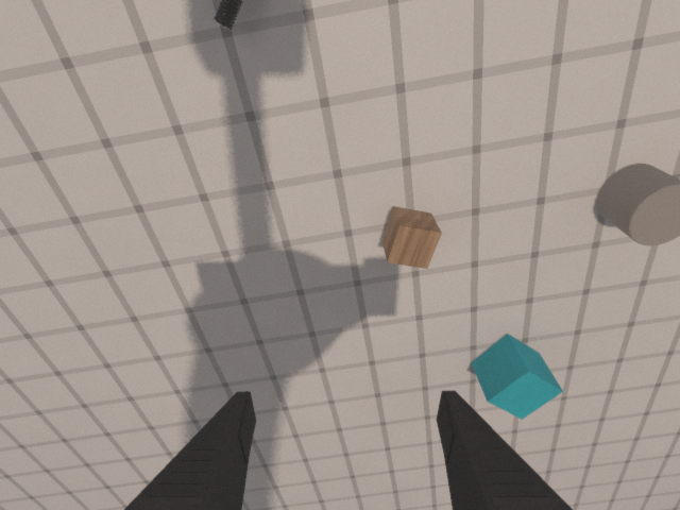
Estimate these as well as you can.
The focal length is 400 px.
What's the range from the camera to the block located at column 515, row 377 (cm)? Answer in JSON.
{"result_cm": 24.2}
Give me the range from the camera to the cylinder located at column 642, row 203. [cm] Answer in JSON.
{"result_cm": 18.5}
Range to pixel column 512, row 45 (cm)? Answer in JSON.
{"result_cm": 17.2}
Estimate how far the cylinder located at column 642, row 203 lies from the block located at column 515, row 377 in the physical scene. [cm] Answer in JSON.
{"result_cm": 11.8}
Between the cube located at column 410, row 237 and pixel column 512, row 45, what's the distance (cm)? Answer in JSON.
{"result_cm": 9.4}
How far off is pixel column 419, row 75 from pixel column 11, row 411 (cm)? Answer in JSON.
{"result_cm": 34.9}
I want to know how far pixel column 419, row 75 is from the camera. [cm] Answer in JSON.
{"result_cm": 17.8}
